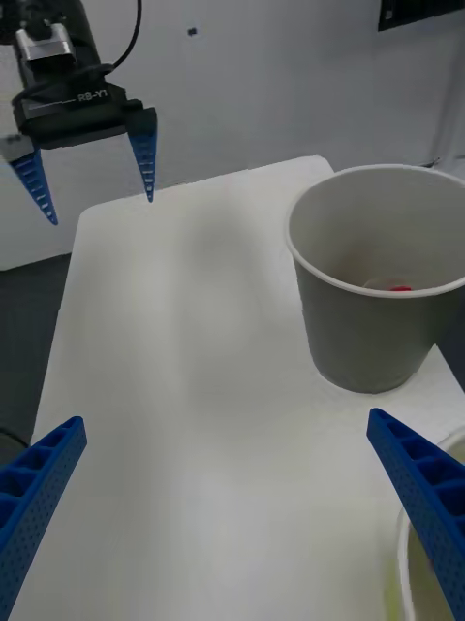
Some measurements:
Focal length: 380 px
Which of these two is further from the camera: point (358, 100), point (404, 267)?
Point (358, 100) is the more distant one.
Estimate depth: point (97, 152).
Looks like 166.3cm.
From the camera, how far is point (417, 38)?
Somewhere near 154.3cm.
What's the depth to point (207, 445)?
Approximately 50.7cm.
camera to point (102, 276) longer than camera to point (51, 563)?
yep
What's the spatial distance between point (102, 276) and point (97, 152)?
Just about 115.0cm.
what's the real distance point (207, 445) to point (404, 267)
About 36.0cm, straight-line.
